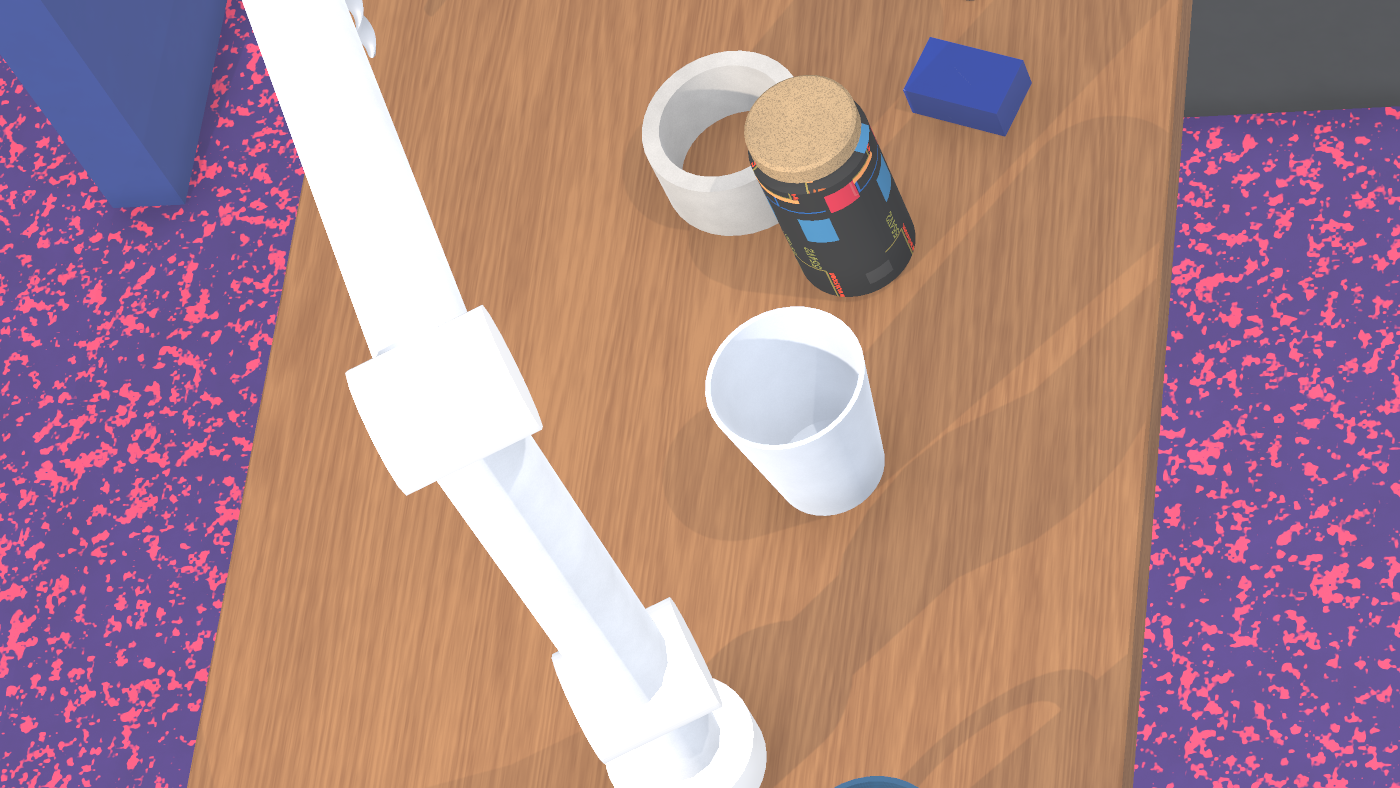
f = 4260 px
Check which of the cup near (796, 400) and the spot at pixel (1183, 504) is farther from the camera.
spot at pixel (1183, 504)

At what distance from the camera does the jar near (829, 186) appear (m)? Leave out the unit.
2.3

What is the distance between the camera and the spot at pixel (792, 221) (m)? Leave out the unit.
2.4

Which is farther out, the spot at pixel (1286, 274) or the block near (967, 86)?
spot at pixel (1286, 274)

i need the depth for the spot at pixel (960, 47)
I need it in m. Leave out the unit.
2.5

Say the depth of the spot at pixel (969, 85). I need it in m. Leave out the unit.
2.4

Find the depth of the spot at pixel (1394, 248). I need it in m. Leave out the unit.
3.4

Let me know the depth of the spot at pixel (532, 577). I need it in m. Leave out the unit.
2.0

